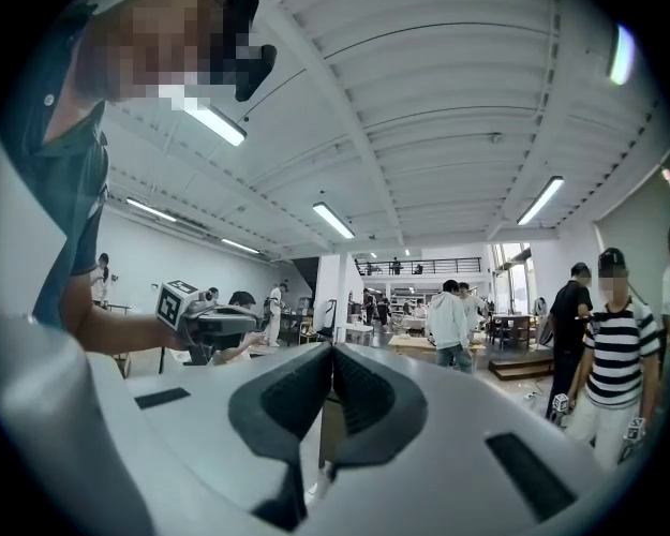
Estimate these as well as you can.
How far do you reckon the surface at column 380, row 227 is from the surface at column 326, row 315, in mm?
about 3022 mm
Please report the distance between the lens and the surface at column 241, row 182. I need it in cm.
about 213.7 cm
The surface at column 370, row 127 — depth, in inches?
about 48.3 in
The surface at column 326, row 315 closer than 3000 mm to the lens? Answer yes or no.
no
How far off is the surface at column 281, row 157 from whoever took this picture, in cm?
about 167.2 cm
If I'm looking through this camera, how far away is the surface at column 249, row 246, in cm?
about 445.6 cm
